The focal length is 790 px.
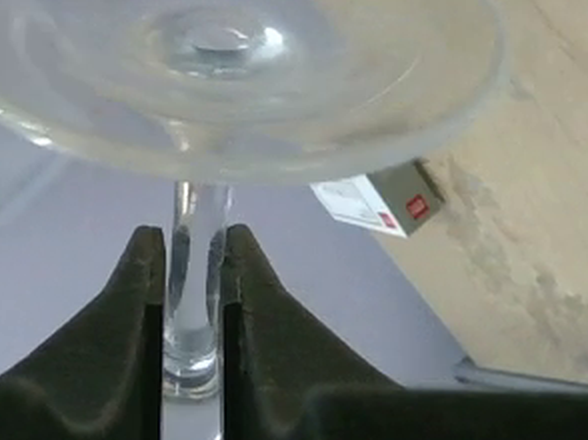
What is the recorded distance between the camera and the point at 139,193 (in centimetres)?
70.3

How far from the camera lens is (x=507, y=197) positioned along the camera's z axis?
0.440m

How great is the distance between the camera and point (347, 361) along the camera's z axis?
0.088 meters

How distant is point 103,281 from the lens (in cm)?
69.3

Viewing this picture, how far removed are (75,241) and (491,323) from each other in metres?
0.355

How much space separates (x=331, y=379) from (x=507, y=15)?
0.918 ft

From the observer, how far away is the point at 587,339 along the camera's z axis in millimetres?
482

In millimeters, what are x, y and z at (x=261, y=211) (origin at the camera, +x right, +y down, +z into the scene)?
(-31, -9, 715)

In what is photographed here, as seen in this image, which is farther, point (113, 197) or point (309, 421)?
point (113, 197)

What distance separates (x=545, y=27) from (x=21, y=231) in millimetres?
511

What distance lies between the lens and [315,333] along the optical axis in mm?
96

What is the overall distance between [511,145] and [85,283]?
1.387 ft

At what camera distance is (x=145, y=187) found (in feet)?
2.308

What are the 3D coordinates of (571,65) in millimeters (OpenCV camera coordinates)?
(108, -62, 319)

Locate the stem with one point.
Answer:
(193, 283)

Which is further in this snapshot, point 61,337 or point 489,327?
point 489,327

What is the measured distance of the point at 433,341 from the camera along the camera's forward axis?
0.735 m
